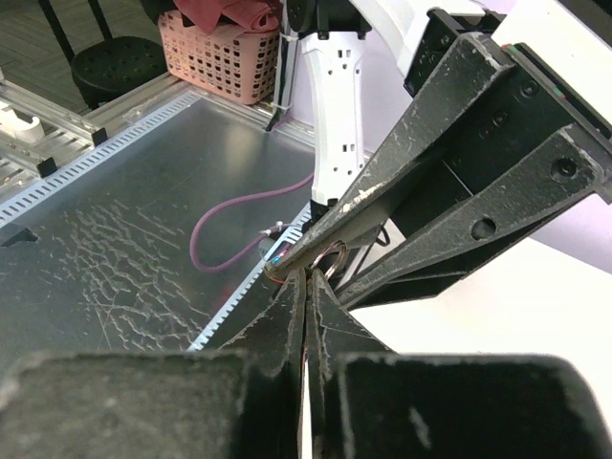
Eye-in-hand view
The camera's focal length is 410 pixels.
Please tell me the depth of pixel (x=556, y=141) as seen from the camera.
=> 0.133 m
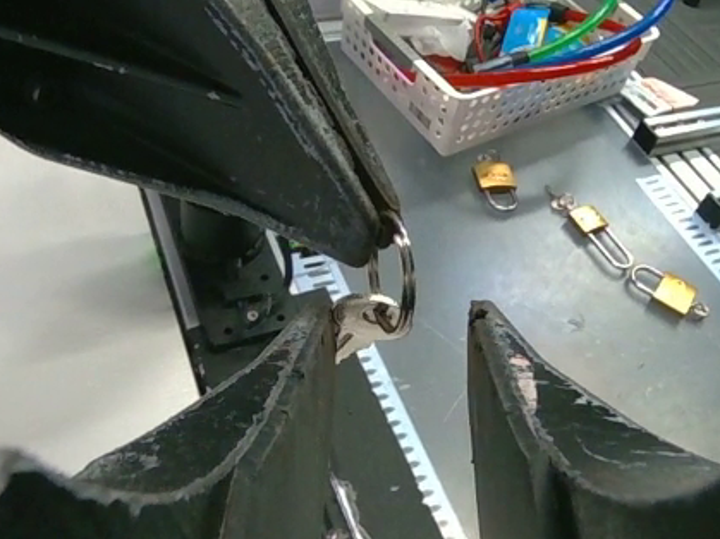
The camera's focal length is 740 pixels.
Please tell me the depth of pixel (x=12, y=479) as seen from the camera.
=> 0.037 m
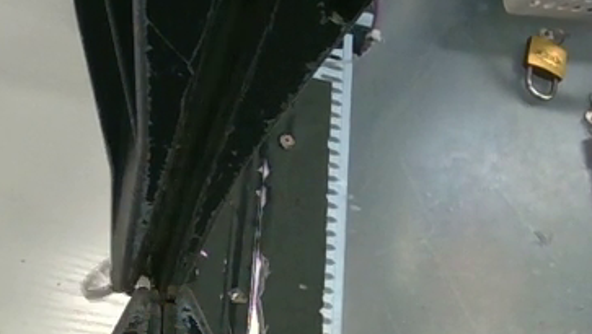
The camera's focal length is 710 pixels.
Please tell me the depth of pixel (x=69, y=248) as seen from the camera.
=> 0.446 m
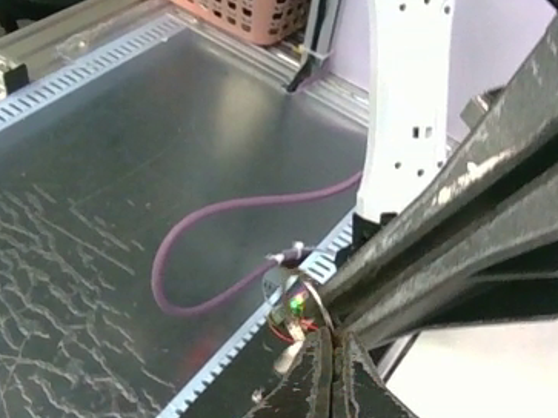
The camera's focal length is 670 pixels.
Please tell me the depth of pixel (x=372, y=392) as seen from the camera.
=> 0.101 m
